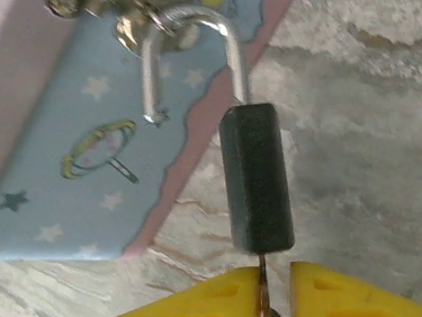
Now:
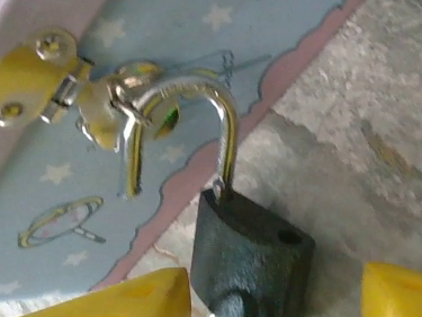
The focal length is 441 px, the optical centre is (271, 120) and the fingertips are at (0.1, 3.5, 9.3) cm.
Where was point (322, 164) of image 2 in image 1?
[319, 69]
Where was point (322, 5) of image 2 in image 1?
out of view
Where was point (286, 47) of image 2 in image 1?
out of view
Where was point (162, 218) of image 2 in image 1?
[187, 157]
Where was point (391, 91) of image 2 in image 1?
out of view
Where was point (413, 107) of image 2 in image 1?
out of view
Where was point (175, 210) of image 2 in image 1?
[199, 149]
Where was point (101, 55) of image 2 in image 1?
out of view
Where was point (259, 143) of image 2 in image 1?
[260, 75]
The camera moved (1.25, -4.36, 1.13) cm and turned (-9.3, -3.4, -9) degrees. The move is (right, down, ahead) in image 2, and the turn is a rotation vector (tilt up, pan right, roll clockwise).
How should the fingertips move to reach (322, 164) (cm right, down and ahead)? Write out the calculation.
Same point in image 1: (319, 69)
Lens distortion: small
With the camera's turn undone = (319, 69) rotated by (9.3, 3.4, 9) degrees = (361, 5)
Shift in y = 5 - 164 = -159 px
Pixels from centre = 5 - 120 = -115 px
Depth = (focal length · move down - pixels from centre · move ahead) / shift = (441 · (-4.36) - (-115) · 1.13) / (-159) = (-1922.76 - (-129.95)) / (-159) = -1792.81 / (-159) = 11.3 cm
Right of the camera = (x - centre x) · depth / focal length = (322 - 271) · 11.3 / 441 = 1.3 cm
Down from the camera = (y - centre y) · depth / focal length = (164 - 120) · 11.3 / 441 = 1.1 cm
From the fingertips = (right, down, depth) - fingertips = (1.3, 1.1, 11.3) - (0.1, 3.5, 9.3) = (1.2, -2.4, 2.0) cm
Between the fingers? no
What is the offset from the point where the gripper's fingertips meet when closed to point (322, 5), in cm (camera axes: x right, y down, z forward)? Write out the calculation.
Same point in image 1: out of view, so can't triangulate
Depth ≈ 10.9 cm
Right of the camera = (x - centre x) · depth / focal length = (322 - 271) · 10.9 / 441 = 1.3 cm
Down from the camera = (y - centre y) · depth / focal length = (5 - 120) · 10.9 / 441 = -2.8 cm
From the fingertips = (right, down, depth) - fingertips = (1.3, -2.8, 10.9) - (0.1, 3.5, 9.3) = (1.2, -6.3, 1.6) cm
Between the fingers? no
